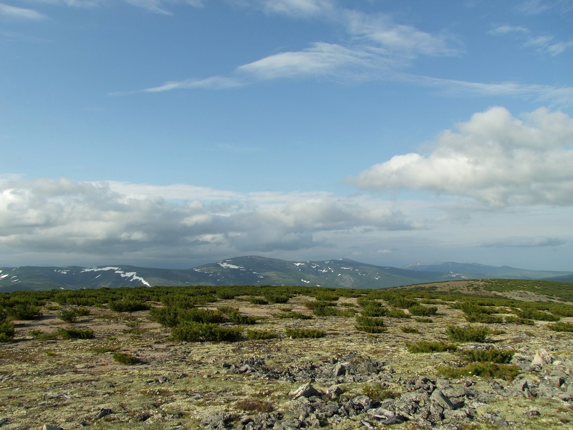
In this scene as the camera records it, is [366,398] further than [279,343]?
No

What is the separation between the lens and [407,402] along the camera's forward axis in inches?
346

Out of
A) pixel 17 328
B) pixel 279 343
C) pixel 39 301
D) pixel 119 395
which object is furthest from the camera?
pixel 39 301

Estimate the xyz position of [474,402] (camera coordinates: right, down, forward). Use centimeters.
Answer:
(516, 515, 880)

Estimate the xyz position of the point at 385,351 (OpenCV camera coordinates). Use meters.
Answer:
(4.64, 6.40, 15.06)

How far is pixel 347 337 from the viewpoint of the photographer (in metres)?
18.4

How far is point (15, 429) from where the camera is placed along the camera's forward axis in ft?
23.9

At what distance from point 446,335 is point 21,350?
22608 mm

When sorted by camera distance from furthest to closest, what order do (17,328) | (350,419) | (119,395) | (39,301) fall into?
1. (39,301)
2. (17,328)
3. (119,395)
4. (350,419)

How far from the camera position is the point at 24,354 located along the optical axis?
14461mm

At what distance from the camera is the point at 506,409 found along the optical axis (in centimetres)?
836

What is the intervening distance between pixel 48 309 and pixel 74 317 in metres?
6.82

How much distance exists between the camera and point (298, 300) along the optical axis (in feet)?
136

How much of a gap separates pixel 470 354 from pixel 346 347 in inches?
215

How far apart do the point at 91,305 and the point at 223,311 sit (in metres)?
14.3

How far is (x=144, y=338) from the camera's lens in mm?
18328

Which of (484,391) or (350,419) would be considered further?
(484,391)

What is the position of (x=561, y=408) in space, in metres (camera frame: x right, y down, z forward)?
(7.08, 4.97, 8.24)

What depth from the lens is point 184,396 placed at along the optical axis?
31.5 ft

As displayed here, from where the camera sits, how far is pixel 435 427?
757cm

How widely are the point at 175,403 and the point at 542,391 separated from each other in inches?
416

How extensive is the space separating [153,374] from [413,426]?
29.1 feet

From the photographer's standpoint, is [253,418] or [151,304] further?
[151,304]
